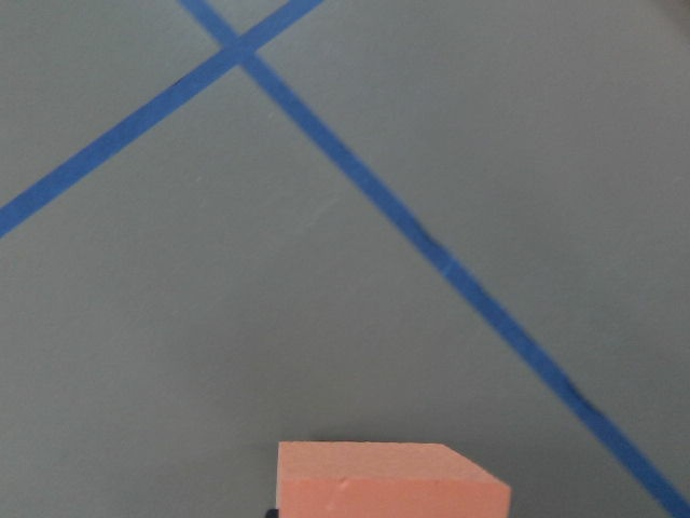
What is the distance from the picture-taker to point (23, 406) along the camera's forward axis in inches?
7.26

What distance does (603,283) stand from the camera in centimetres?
23.0

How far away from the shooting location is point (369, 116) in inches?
9.11

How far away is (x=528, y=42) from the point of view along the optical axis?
0.254 metres

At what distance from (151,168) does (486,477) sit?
0.565ft

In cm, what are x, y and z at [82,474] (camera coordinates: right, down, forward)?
(-9.6, 7.8, 18.2)

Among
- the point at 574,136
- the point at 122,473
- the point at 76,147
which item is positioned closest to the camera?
the point at 122,473

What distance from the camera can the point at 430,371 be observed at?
0.688 feet

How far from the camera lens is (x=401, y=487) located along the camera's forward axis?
0.129 m

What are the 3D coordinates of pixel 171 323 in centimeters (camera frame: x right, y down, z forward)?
(-6.9, 2.5, 19.9)

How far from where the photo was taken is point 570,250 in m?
0.231

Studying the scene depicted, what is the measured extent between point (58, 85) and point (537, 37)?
0.748ft

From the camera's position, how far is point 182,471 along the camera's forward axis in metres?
0.188

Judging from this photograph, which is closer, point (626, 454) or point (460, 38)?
point (626, 454)

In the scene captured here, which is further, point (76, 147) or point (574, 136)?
point (574, 136)

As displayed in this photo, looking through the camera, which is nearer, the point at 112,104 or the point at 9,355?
the point at 9,355

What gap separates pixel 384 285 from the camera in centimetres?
21.5

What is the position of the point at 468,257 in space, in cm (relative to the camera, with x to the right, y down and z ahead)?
(5.5, -0.2, 22.3)

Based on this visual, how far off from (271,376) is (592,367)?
0.459 ft

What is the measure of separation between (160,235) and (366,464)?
0.404ft

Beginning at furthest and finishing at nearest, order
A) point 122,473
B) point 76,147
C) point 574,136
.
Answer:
point 574,136 → point 76,147 → point 122,473

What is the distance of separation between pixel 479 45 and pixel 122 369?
22.0 cm

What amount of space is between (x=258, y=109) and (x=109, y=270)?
3.68 inches
